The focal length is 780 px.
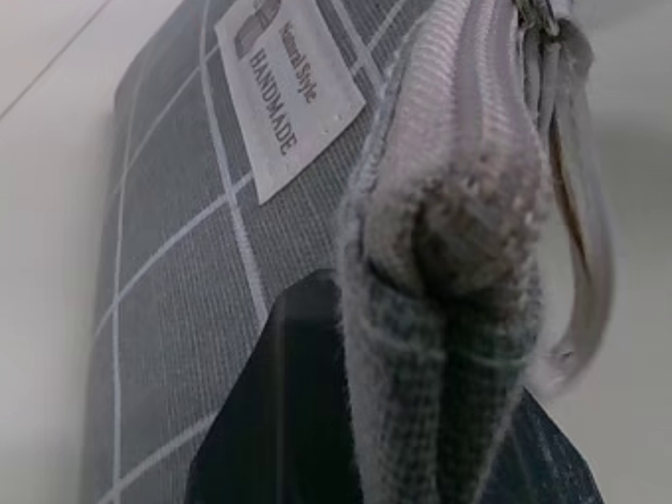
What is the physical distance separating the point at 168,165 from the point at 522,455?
0.401 feet

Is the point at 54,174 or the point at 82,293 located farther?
the point at 54,174

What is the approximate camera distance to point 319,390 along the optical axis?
6.5 centimetres

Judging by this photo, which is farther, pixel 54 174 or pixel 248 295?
pixel 54 174

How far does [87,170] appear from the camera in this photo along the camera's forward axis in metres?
0.22

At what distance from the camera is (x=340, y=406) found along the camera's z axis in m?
0.06

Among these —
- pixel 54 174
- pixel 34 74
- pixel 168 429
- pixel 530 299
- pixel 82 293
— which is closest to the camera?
pixel 530 299

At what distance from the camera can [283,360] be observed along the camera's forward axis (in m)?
0.07

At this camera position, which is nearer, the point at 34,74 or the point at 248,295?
the point at 248,295

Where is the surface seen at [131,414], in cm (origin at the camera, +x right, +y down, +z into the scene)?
(-3.6, 2.8, 13.5)

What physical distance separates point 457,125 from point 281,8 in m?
0.11

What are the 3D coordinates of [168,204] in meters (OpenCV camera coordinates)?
(-0.035, -0.010, 0.162)

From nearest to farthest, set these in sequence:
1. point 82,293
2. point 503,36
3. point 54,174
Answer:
point 503,36, point 82,293, point 54,174

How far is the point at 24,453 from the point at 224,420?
0.342 feet

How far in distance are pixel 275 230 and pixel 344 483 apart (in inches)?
2.78

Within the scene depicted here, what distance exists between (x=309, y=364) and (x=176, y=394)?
6.5 cm

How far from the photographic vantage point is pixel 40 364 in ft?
0.56

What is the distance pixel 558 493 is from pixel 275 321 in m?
0.03

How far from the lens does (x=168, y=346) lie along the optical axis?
5.29 inches

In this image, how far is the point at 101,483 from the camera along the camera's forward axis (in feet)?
0.44

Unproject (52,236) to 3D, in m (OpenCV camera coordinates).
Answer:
(-0.077, -0.004, 0.205)

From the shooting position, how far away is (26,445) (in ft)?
0.51

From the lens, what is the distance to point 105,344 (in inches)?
6.23
